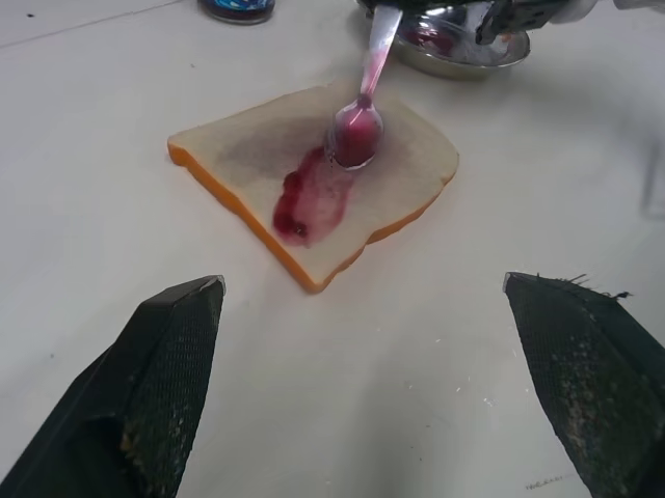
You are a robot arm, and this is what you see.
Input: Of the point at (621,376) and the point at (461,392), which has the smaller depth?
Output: Of the point at (621,376) and the point at (461,392), the one in front from the camera's view is the point at (621,376).
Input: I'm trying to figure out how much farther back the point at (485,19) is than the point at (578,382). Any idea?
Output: The extra depth of the point at (485,19) over the point at (578,382) is 18.1 centimeters.
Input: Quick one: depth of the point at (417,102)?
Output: The point at (417,102) is at a depth of 28.0 centimeters.
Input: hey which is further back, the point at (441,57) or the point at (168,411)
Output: Comparing the point at (441,57) with the point at (168,411), the object at greater depth is the point at (441,57).
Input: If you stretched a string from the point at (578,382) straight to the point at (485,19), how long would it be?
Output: The point at (578,382) and the point at (485,19) sit about 25.4 centimeters from each other.
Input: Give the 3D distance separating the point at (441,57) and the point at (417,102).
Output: The actual distance between the point at (441,57) and the point at (417,102) is close to 3.8 centimeters.
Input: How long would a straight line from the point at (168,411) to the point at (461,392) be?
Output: A straight line from the point at (168,411) to the point at (461,392) would be 12.3 centimeters long.
